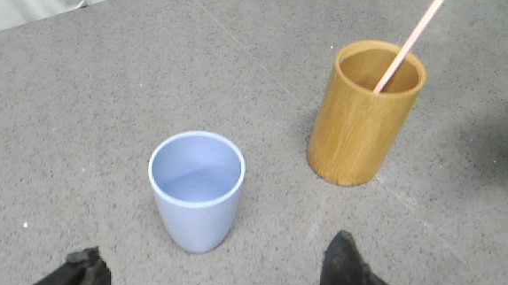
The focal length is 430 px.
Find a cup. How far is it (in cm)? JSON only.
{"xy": [198, 168], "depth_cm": 40.2}
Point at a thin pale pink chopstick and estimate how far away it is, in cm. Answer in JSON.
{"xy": [432, 7], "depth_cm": 36.3}
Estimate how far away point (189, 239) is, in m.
0.39
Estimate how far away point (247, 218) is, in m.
0.45
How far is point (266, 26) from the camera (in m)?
0.65
